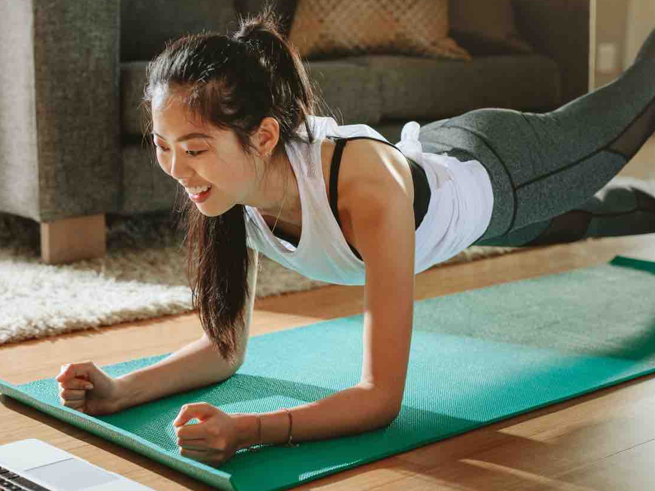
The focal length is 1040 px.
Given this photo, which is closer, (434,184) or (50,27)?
(434,184)

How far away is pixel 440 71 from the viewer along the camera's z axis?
9.59 ft

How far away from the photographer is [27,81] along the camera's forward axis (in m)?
2.21

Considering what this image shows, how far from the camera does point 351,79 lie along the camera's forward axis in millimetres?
2634

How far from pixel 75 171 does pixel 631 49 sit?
11.1 ft

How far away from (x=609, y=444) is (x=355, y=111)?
1.51 meters

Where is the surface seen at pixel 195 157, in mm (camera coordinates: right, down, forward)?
(-153, -102, 1210)

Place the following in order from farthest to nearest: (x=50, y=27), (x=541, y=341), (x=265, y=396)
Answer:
(x=50, y=27) > (x=541, y=341) > (x=265, y=396)

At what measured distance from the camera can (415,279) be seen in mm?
2277

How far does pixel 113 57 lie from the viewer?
2286 millimetres

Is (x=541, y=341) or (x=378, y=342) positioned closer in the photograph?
(x=378, y=342)

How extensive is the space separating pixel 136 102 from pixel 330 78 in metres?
0.51

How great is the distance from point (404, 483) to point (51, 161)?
1.33 metres

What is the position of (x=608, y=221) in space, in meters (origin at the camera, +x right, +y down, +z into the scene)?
(0.54, -0.05, 1.97)

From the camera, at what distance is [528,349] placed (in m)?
1.70

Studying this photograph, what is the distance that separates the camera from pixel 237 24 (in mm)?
2923

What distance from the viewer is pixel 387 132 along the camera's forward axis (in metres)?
2.81

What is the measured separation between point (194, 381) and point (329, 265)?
0.26 m

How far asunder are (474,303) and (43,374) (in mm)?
831

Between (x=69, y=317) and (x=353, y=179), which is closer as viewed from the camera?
(x=353, y=179)

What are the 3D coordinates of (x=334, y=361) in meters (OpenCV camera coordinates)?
(0.01, 0.18, 1.63)

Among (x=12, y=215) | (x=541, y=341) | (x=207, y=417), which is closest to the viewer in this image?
(x=207, y=417)

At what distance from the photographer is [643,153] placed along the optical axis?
14.3ft
